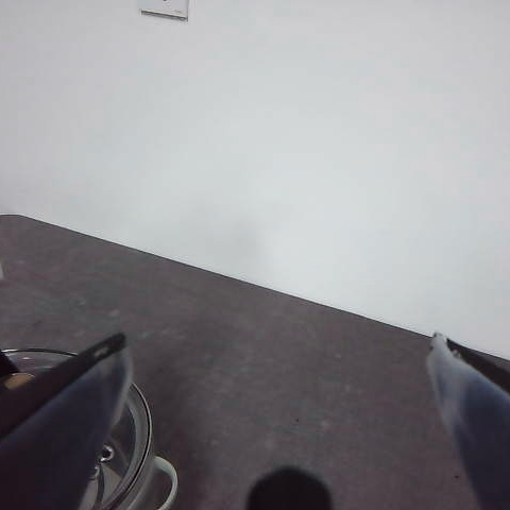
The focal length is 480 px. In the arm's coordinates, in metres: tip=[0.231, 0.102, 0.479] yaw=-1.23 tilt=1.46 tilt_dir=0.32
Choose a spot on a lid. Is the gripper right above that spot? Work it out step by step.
Lid: pixel (99, 493)
Going straight down, the gripper lands: below the picture
Offset right in the picture ≈ -0.117 m
Offset up in the picture ≈ 0.207 m
Picture right, in the arm's axes = (cos(yaw), sin(yaw)) = (cos(-1.23), sin(-1.23)) = (0.334, -0.942)
Picture up, in the arm's axes = (-sin(yaw), cos(yaw)) = (0.942, 0.334)
Move = offset right × picture right + offset up × picture up = -0.117 × (0.334, -0.942) + 0.207 × (0.942, 0.334) = (0.156, 0.179) m
New position = tip + move = (0.231, 0.102) + (0.156, 0.179) = (0.387, 0.281) m
Distance to move = √(0.156² + 0.179²) = 0.237 m
Lined up (within 0.02 m)? 0.237 ≥ 0.02, so no
